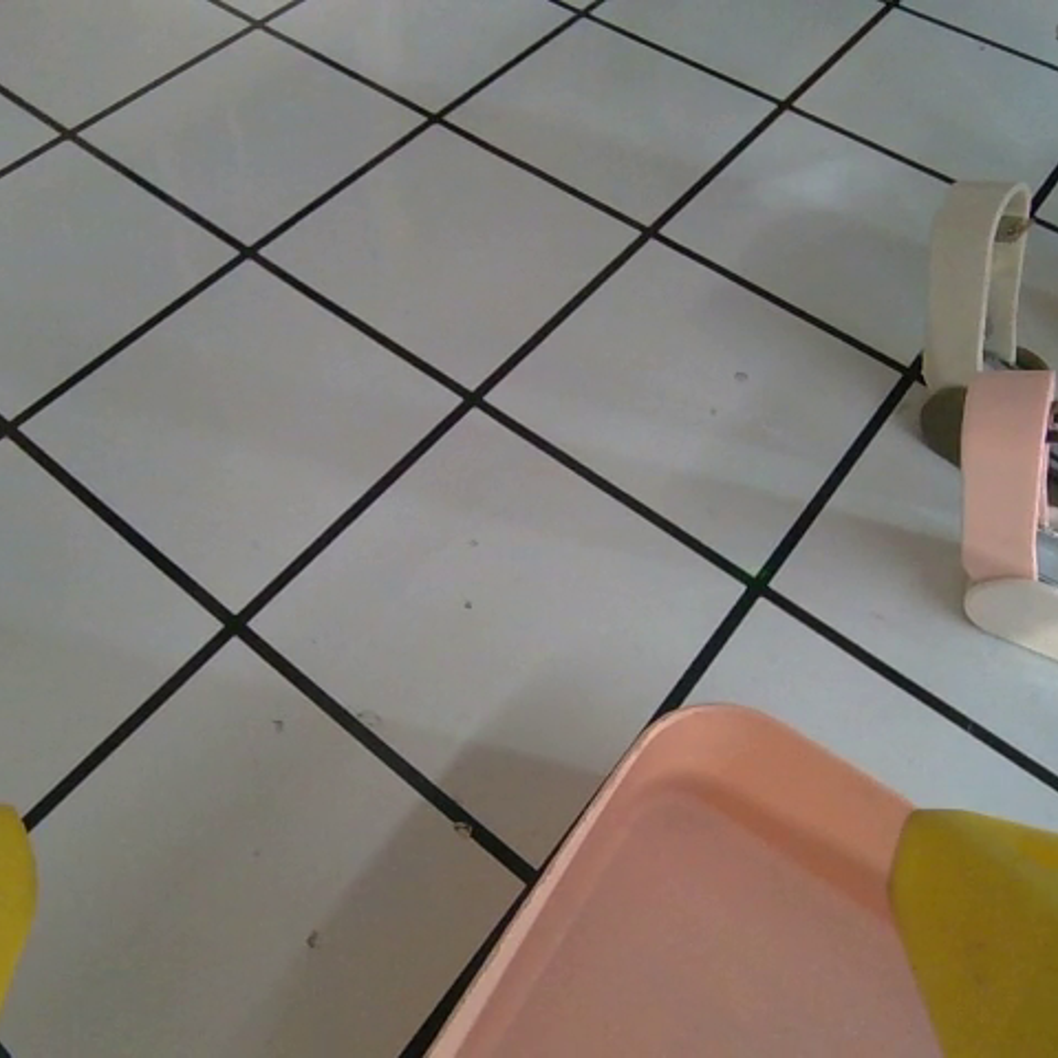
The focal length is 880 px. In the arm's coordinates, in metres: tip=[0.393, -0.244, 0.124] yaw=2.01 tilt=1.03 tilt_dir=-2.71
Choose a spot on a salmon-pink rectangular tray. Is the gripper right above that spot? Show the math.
Salmon-pink rectangular tray: at (706, 920)
Going straight down, the gripper lands at: (450, 973)
Gap right in the image ≈ 0.057 m
Gap up in the image ≈ 0.011 m
Image right, in the arm's axes = (cos(yaw), sin(yaw)) = (cos(2.01), sin(2.01)) = (-0.425, 0.905)
Image up, in the arm's axes = (-sin(yaw), cos(yaw)) = (-0.905, -0.425)
Move = gap right * image right + gap up * image up = 0.057 * (-0.425, 0.905) + 0.011 * (-0.905, -0.425) = (-0.034, 0.047) m
New position = tip + move = (0.393, -0.244) + (-0.034, 0.047) = (0.359, -0.197) m
Distance to move = sqrt((-0.034)^2 + 0.047^2) = 0.058 m
Lined up (within 0.02 m)? 0.058 >= 0.02, so no
